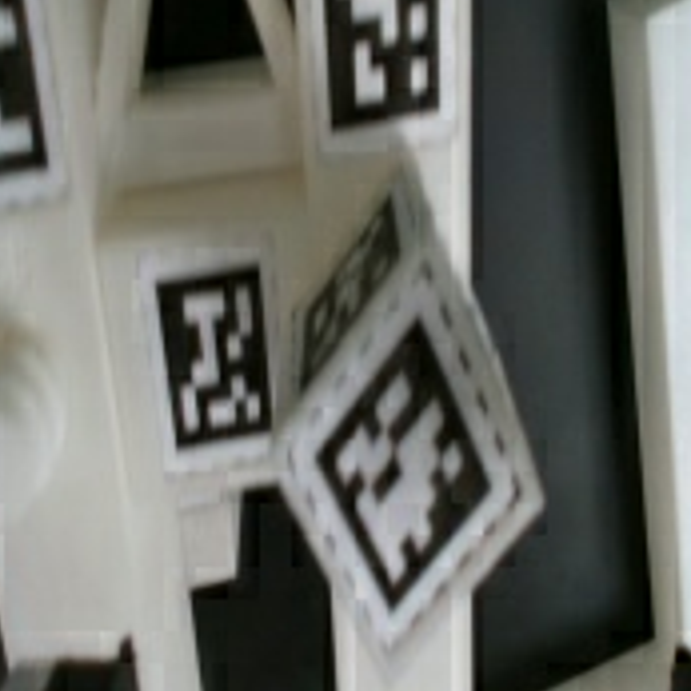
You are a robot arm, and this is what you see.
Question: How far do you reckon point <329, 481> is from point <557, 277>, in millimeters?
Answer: Looks like 158 mm.

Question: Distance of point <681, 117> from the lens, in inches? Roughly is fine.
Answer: About 7 in.

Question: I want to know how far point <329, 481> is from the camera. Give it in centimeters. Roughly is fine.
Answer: The camera is 9 cm from point <329, 481>.

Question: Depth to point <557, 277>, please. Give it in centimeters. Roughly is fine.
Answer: That's 23 cm.

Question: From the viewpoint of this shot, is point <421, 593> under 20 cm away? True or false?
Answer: true

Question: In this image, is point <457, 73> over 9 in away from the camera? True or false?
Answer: false

